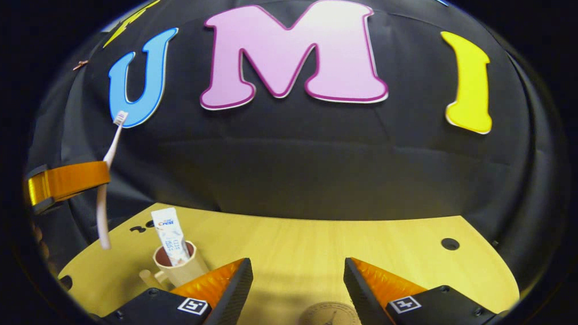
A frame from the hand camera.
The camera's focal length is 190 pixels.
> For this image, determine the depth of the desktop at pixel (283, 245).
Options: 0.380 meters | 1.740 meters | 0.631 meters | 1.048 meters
0.380 meters
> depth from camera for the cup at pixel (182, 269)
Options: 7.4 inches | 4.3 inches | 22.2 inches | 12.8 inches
7.4 inches
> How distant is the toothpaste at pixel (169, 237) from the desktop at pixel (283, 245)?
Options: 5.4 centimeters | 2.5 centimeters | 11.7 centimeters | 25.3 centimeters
25.3 centimeters
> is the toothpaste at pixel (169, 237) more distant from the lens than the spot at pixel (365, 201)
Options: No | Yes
No
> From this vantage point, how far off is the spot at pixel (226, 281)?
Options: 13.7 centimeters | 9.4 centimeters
9.4 centimeters
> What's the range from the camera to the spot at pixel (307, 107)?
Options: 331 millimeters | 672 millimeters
331 millimeters
